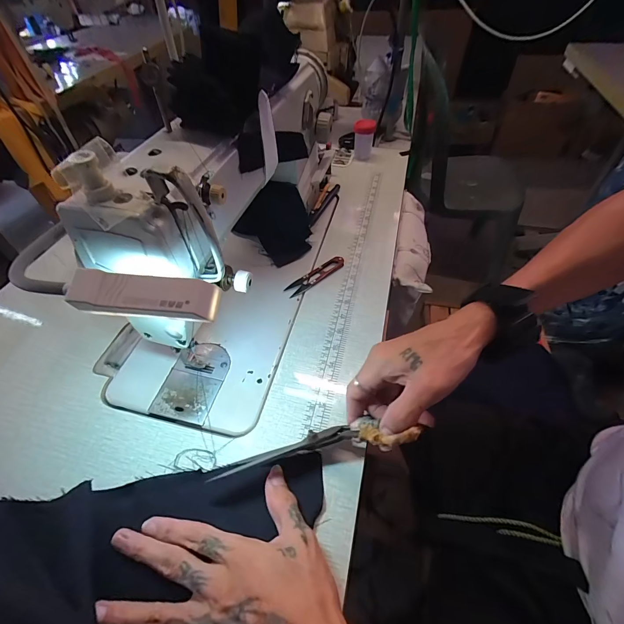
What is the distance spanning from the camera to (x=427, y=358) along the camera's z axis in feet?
0.905

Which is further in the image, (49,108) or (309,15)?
(49,108)

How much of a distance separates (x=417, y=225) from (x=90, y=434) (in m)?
0.569

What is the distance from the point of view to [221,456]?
1.081 feet

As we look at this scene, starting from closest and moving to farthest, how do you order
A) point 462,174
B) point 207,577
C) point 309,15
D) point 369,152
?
point 207,577 → point 369,152 → point 309,15 → point 462,174

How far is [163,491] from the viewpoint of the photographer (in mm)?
305

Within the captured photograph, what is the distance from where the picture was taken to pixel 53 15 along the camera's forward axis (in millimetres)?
1337

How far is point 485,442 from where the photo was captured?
20.16 inches

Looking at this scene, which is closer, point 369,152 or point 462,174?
point 369,152

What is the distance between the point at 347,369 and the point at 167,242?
0.788ft

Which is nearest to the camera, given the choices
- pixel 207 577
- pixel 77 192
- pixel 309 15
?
pixel 77 192

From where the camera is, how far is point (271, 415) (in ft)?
1.177

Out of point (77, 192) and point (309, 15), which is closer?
point (77, 192)

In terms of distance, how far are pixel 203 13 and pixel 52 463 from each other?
2.469m

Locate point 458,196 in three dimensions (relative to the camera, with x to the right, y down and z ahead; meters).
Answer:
(0.554, -0.437, 1.288)

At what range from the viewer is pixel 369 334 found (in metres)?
0.428

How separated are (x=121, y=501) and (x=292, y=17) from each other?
1047 mm

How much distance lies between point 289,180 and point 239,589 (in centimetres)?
46.0

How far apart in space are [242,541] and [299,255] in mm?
372

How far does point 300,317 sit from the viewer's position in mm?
445

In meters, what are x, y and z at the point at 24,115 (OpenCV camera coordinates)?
(-0.844, -0.578, 0.999)

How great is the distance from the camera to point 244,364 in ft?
1.314

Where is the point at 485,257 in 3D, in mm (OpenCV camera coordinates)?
(769, -243, 1507)
